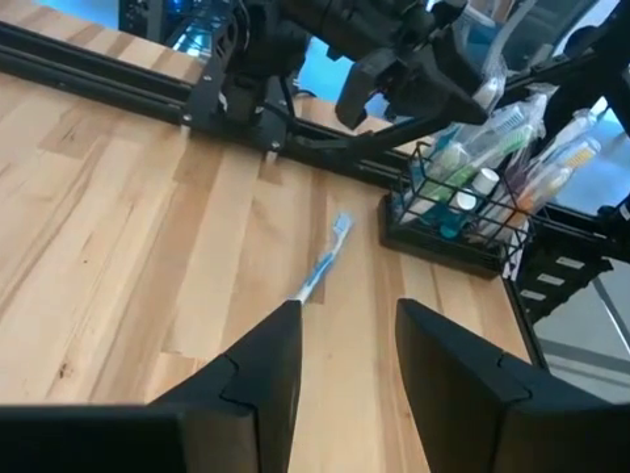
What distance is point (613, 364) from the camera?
181.7 cm

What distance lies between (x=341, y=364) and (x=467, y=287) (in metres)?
0.21

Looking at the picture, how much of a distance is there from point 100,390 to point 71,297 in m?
0.08

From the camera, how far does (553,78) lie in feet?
1.51

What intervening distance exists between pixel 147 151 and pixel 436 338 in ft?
1.49

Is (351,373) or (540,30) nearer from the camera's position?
(351,373)

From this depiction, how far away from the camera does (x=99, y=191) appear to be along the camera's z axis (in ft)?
1.34

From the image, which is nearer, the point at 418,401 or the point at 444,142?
the point at 418,401

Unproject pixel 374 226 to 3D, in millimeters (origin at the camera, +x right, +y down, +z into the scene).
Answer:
(72, -12, 514)

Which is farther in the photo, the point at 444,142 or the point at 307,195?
the point at 307,195

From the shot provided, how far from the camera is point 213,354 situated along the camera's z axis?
13.15 inches

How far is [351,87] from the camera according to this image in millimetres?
306

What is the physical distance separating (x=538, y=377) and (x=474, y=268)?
47.1 centimetres

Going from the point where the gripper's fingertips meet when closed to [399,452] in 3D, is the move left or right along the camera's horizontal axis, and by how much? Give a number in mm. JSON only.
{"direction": "right", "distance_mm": 56}

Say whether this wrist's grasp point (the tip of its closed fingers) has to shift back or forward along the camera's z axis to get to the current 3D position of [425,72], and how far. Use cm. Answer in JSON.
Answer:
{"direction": "forward", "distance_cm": 21.2}

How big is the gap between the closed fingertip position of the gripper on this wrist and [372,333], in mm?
304

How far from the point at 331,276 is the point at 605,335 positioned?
205.9 centimetres

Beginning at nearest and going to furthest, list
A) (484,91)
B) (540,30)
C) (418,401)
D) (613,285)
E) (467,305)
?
(418,401)
(484,91)
(467,305)
(540,30)
(613,285)

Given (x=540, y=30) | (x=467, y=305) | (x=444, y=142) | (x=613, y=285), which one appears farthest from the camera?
(x=613, y=285)

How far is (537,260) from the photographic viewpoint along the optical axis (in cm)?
64.9

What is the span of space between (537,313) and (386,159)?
1.300 feet

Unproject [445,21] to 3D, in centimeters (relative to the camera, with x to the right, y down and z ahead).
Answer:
(10.9, -17.9, 35.4)

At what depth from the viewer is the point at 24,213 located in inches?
14.29

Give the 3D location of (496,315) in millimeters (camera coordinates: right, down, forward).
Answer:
(205, 90, 477)

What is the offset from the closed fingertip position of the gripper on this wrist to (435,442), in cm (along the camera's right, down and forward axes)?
(1.3, 2.0, -2.8)

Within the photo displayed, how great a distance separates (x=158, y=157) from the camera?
46.8 centimetres

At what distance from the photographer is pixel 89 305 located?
327mm
